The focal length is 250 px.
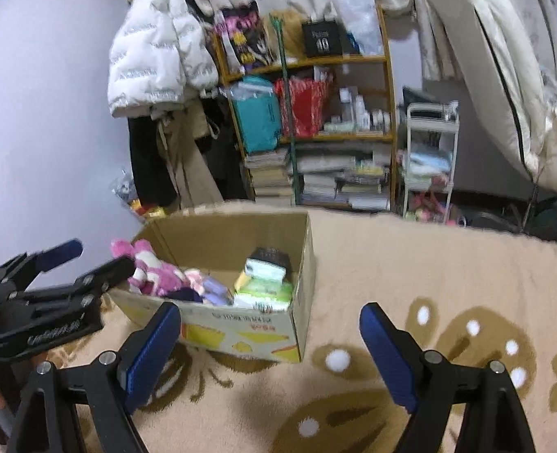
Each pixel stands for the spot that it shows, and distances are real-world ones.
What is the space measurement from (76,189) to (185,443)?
47.70 inches

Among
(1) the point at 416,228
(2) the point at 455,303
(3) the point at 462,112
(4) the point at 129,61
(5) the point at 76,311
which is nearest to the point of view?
(5) the point at 76,311

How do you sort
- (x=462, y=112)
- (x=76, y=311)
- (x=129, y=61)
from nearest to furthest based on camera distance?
(x=76, y=311) → (x=129, y=61) → (x=462, y=112)

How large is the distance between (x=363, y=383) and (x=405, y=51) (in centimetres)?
128.5

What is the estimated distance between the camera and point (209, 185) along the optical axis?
1184mm

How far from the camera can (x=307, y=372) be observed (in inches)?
9.80

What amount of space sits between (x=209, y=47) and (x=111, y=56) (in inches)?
16.25

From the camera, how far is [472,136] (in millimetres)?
941

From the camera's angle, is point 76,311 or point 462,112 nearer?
point 76,311

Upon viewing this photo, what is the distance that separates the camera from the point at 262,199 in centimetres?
125.1

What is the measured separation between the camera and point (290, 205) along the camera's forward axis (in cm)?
119.3

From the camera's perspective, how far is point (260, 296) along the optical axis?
22.2 cm

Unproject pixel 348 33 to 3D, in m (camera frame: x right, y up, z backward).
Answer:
(0.276, 0.753, -0.743)

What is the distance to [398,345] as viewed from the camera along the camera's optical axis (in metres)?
0.077

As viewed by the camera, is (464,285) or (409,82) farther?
(409,82)

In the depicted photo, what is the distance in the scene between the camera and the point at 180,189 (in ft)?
3.846

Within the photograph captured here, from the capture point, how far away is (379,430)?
0.573ft

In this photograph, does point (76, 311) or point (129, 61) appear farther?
point (129, 61)

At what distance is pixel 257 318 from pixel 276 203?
3.405ft

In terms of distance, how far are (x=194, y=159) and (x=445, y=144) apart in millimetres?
1153

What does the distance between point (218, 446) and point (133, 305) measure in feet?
0.624

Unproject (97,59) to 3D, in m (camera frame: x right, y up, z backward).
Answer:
(-0.930, 0.893, -0.838)

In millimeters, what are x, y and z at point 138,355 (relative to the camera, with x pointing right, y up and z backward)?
(-48, -44, -68)
